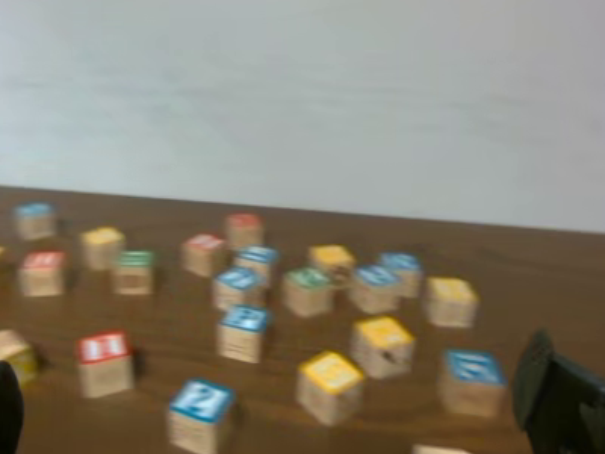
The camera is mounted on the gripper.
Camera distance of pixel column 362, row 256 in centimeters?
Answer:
The distance from the camera to pixel column 362, row 256 is 53.0 centimetres.
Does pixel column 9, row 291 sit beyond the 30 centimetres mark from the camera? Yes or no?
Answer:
Yes.
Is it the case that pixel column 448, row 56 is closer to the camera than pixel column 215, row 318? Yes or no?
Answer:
No.
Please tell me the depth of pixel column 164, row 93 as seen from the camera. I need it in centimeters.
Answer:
From the viewpoint of this photo, pixel column 164, row 93 is 57.6 centimetres away.
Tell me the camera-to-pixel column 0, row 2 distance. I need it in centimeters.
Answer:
Looking through the camera, pixel column 0, row 2 is about 54.3 centimetres away.
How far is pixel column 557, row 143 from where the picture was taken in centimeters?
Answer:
The estimated depth of pixel column 557, row 143 from the camera is 57.0 centimetres.
